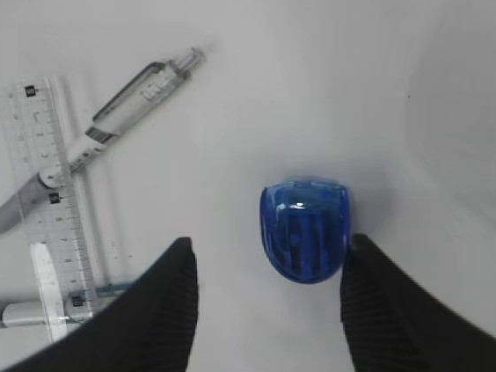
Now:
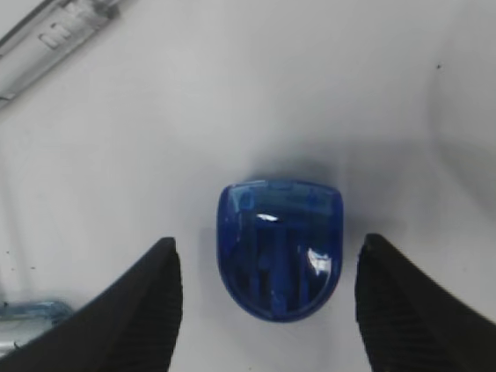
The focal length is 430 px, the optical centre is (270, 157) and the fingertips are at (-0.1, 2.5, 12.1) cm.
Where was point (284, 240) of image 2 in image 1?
[308, 223]
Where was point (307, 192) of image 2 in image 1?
[321, 188]
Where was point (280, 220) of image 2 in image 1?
[305, 208]
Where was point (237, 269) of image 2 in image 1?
[275, 246]
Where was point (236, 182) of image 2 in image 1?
[273, 183]
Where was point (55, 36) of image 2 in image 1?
[150, 92]
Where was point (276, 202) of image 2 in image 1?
[300, 197]
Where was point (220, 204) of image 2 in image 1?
[261, 200]
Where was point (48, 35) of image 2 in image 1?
[146, 92]
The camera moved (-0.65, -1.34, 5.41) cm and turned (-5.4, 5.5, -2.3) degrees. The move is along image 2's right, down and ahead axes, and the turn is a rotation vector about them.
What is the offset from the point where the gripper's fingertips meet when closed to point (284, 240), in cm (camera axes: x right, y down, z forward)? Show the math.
Same point in image 1: (308, 223)
Lens distortion: small
Without the rotation = (308, 223) rotated by (5.4, -5.5, 2.3) degrees = (265, 182)
Shift in y = 182 - 240 = -58 px
Pixels from centre = 182 - 157 = 25 px
Depth = (focal length * move down - pixels from centre * move ahead) / shift = (430 * (-1.34) - 25 * 5.41) / (-58) = (-576.2 - 135.25) / (-58) = -711.45 / (-58) = 12.3 cm
Right of the camera = (x - centre x) * depth / focal length = (284 - 270) * 12.3 / 430 = 0.4 cm
Down from the camera = (y - centre y) * depth / focal length = (240 - 157) * 12.3 / 430 = 2.4 cm
Offset = (right, down, depth) - fingertips = (0.4, 2.4, 12.3) - (-0.1, 2.5, 12.1) = (0.5, -0.1, 0.2) cm
Between the fingers? yes
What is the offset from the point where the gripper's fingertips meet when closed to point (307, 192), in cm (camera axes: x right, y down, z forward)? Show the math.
Same point in image 1: (321, 188)
Lens distortion: small
Without the rotation = (321, 188) rotated by (5.4, -5.5, 2.3) degrees = (279, 149)
Shift in y = 149 - 192 = -43 px
Pixels from centre = 149 - 157 = -8 px
Depth = (focal length * move down - pixels from centre * move ahead) / shift = (430 * (-1.34) - (-8) * 5.41) / (-43) = (-576.2 - (-43.28)) / (-43) = -532.92 / (-43) = 12.4 cm
Right of the camera = (x - centre x) * depth / focal length = (307 - 270) * 12.4 / 430 = 1.1 cm
Down from the camera = (y - centre y) * depth / focal length = (192 - 157) * 12.4 / 430 = 1.0 cm
Offset = (right, down, depth) - fingertips = (1.1, 1.0, 12.4) - (-0.1, 2.5, 12.1) = (1.2, -1.5, 0.3) cm
Between the fingers? maybe
